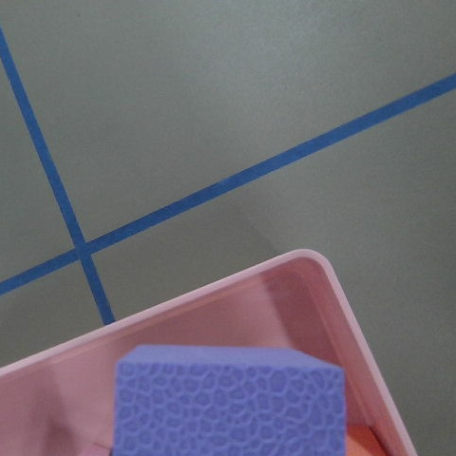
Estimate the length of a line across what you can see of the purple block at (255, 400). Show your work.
Actual size ≈ 5.4 cm
Edge pixels: (115, 400), (344, 400)
Size in the image = 344 − 115 = 229 px
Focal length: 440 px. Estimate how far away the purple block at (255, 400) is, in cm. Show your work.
Distance from the camera = focal length × actual size ÷ size in the image = 440 × 5.4 ÷ 229 = 10.4 cm
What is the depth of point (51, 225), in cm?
36.0
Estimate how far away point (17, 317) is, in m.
0.360
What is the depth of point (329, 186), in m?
0.316
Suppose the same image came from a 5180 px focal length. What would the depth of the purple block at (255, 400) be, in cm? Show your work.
Distance from the camera = focal length × actual size ÷ size in the image = 5180 × 5.4 ÷ 229 = 122.1 cm
